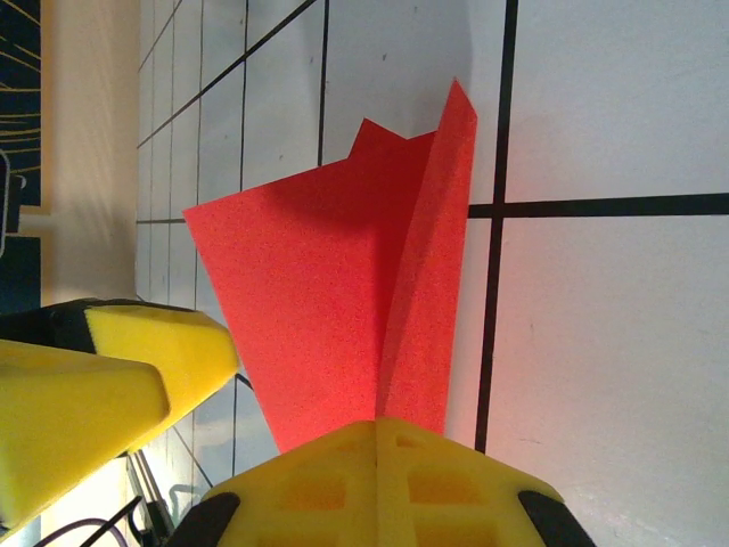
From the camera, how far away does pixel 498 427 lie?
123mm

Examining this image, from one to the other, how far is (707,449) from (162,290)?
1.593ft

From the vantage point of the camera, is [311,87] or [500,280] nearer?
[500,280]

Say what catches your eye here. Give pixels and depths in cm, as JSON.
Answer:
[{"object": "red paper plane", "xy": [330, 284], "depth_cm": 12.6}]

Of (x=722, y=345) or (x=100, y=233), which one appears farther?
(x=100, y=233)

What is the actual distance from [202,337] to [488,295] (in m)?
0.099

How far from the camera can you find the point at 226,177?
30.7 centimetres

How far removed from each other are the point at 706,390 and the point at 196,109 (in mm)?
382

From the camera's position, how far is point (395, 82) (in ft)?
0.516

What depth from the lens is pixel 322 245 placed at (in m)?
0.124

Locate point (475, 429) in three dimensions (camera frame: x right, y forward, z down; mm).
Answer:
(32, 129, 43)

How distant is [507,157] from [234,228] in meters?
0.074

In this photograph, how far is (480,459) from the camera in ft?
0.235

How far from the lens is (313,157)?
0.676 feet

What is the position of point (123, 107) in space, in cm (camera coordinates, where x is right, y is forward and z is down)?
(-35.4, 65.6, -25.1)

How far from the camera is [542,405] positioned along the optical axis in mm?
112

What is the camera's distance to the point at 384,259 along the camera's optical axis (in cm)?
13.0

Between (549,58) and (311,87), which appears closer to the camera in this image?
(549,58)
